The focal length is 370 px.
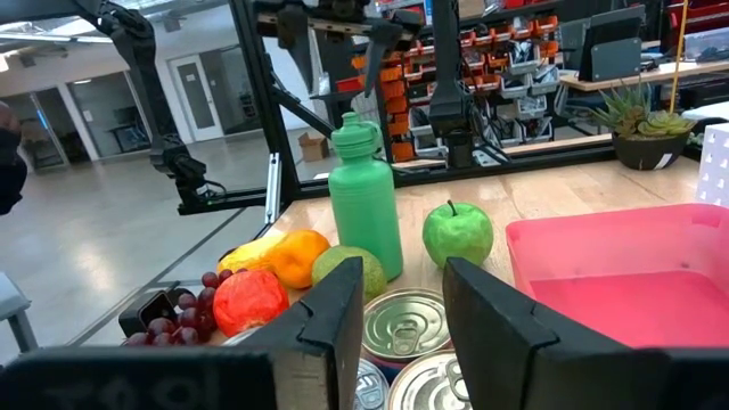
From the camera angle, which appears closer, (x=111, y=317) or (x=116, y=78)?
(x=111, y=317)

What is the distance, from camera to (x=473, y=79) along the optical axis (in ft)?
7.223

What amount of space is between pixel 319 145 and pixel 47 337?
314.2 cm

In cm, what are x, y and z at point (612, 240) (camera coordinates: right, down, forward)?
(24.0, 3.2, 35.7)

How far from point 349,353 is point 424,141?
2.519m

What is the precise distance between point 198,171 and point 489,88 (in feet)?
6.014

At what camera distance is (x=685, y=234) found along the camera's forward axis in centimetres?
34.7

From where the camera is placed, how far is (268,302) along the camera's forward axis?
35.1cm

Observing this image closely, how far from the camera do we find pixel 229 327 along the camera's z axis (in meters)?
0.338

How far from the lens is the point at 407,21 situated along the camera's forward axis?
392mm

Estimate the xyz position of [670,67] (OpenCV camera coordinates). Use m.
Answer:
(1.602, -0.742, 1.928)

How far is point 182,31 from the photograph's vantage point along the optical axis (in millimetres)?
4583

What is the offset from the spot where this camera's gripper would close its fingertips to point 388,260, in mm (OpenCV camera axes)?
(14, 42, 313)

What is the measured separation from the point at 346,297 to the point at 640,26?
2.415 meters

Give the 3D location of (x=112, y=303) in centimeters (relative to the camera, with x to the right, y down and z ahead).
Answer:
(-178.9, 67.0, 255.0)

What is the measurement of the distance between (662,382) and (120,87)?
19.898 ft

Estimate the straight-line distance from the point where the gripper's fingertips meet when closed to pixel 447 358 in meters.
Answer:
0.180

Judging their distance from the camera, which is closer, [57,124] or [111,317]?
[111,317]

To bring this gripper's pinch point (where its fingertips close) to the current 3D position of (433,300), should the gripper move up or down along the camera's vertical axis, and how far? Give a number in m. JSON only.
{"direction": "down", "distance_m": 0.063}

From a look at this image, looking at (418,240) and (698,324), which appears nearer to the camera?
(698,324)

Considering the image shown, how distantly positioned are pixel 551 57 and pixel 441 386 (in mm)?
2282

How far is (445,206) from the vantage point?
1.427 ft

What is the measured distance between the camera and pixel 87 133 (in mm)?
4924

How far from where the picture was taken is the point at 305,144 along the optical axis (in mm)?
4600

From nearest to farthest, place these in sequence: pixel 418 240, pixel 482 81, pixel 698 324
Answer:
pixel 698 324, pixel 418 240, pixel 482 81

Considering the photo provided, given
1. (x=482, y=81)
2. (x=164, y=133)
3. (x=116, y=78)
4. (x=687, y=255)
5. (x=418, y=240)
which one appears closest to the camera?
(x=687, y=255)

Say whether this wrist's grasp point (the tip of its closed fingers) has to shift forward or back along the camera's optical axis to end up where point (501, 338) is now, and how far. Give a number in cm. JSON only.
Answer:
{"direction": "back", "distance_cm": 4.1}
